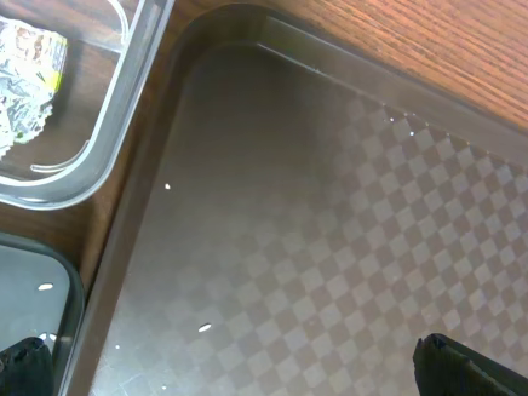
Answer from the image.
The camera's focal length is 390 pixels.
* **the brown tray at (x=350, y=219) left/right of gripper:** right
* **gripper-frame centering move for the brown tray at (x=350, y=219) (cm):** right by 7.3 / down by 3.3
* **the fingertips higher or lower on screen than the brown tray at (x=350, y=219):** lower
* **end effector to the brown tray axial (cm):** 14.2
